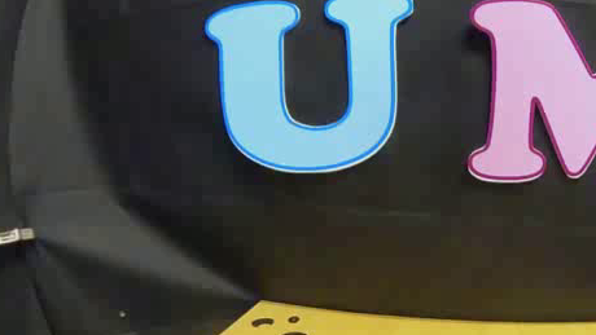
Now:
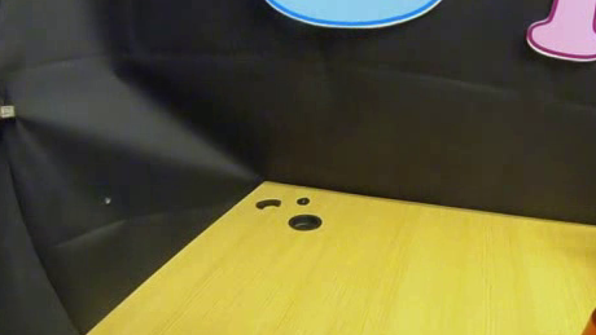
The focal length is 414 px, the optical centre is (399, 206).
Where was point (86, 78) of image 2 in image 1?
[95, 207]
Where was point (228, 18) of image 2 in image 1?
[210, 156]
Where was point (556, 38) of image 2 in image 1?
[496, 163]
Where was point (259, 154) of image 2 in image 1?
[253, 278]
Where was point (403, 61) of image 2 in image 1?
[363, 195]
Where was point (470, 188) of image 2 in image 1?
[441, 300]
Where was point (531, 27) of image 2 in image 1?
[471, 156]
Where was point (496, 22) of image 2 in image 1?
[441, 149]
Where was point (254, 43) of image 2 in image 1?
[234, 181]
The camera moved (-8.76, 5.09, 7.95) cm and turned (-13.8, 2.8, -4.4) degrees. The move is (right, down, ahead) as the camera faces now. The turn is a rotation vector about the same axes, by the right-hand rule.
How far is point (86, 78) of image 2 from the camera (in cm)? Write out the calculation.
In image 1: (95, 207)
Lens distortion: too large to triangulate
Depth: about 53.1 cm
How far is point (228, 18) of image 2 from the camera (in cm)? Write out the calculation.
In image 1: (210, 156)
Lens distortion: too large to triangulate
Depth: about 52.6 cm
